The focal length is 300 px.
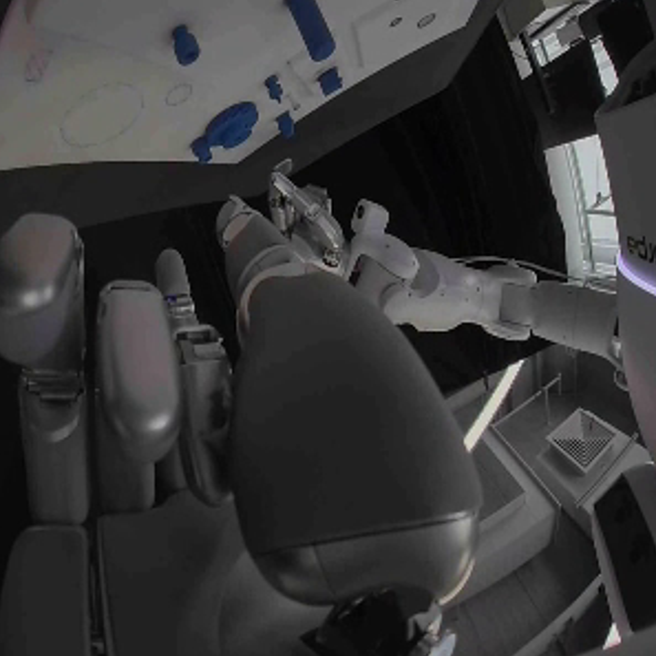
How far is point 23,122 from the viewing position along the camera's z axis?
0.290 ft

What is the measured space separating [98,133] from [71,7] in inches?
4.83

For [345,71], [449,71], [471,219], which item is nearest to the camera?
[345,71]

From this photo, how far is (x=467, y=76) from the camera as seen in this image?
124.3 cm

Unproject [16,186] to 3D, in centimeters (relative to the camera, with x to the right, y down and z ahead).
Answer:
(-23.1, -8.7, 12.8)

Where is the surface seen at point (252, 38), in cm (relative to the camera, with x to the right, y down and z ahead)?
(-3.9, -14.9, 14.9)

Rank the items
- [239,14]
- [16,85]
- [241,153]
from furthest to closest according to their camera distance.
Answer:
[241,153], [239,14], [16,85]

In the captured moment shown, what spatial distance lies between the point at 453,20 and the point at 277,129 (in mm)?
267

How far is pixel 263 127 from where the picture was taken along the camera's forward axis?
34.5 centimetres

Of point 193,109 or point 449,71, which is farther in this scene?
point 449,71

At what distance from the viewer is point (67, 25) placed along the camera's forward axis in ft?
0.195

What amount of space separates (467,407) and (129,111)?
8.202 ft

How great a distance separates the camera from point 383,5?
20.1cm

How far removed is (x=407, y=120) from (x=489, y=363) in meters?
1.025

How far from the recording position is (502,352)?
142.0cm

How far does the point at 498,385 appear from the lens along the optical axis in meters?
1.805

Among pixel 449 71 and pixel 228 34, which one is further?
pixel 449 71

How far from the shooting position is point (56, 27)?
0.184 ft

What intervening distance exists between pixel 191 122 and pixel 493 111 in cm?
163.6

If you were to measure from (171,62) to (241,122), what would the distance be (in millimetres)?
146

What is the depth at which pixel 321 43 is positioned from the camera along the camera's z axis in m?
0.135

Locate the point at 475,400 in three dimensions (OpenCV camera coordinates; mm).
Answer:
(1182, 457, 2236)
